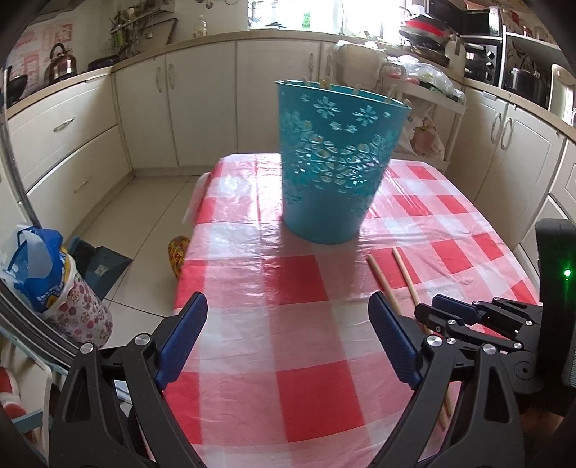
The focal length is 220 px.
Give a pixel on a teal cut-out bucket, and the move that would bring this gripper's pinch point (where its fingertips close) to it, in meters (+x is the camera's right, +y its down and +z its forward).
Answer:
(331, 162), offset (0.037, -0.094, 0.043)

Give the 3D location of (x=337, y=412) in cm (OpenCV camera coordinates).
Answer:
(3.6, 12.5, 11.5)

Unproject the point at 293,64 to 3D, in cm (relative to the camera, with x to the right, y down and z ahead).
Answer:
(2.9, -73.7, 76.1)

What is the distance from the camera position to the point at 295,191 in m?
0.216

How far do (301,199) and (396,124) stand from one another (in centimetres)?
11.5

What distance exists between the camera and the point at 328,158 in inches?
6.75

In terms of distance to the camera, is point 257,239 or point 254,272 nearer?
point 254,272

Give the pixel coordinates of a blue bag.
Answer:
(48,271)

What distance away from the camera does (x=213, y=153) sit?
3.573 feet

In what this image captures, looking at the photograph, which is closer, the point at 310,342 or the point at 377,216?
the point at 310,342

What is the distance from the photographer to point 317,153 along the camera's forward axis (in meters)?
0.173

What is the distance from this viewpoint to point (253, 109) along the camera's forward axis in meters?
0.920

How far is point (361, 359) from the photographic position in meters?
0.148

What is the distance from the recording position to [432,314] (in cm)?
15.2

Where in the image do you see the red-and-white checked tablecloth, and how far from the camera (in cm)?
[306, 396], 12.5 cm

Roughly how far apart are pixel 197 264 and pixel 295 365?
0.134 m

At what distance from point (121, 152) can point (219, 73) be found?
77.2 centimetres

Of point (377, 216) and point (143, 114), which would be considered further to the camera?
point (143, 114)

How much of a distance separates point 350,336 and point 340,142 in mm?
156

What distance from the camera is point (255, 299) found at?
0.186 m
